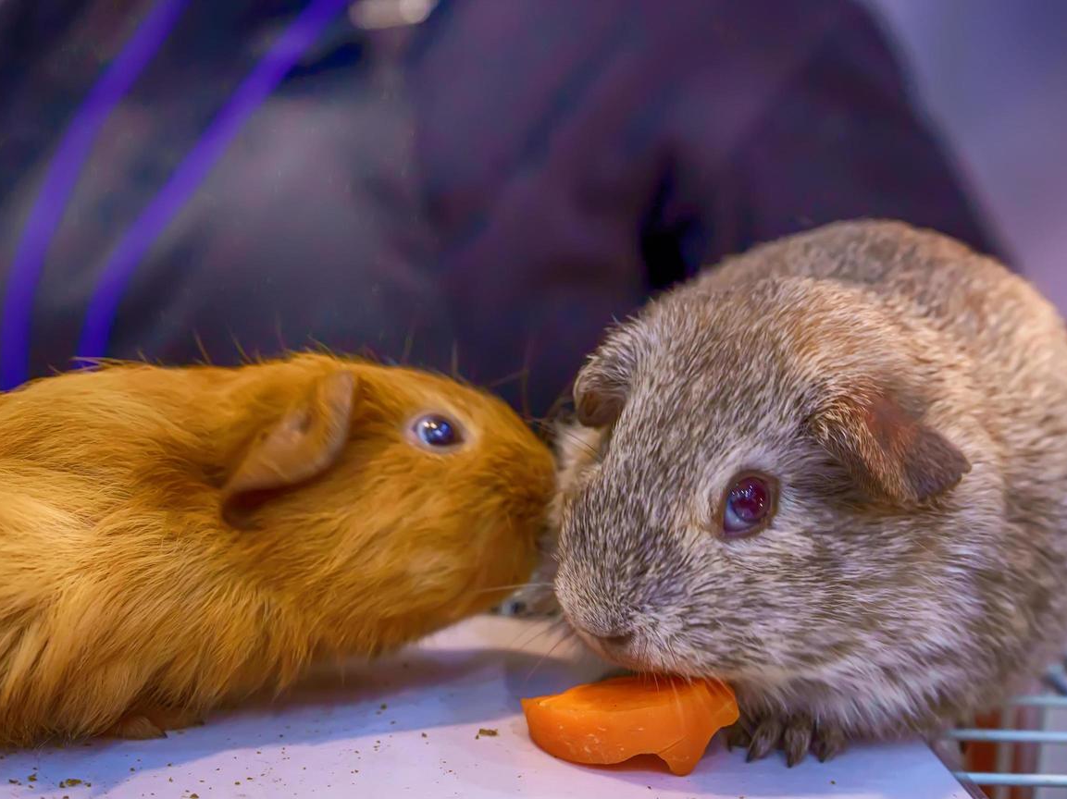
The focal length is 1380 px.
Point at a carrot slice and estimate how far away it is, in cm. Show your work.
Position in the image: (631, 720)
Opposite edges: (528, 726), (738, 715)
Size in the image = √((738 - 528)² + (726 - 715)²) = 210 px
Physical size ≈ 4.0 cm
Depth = focal length × physical size / size in the image = 1380 × 4.0 / 210 = 26.3 cm
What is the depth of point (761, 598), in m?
0.262
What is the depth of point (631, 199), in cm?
37.7
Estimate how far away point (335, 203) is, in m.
0.340
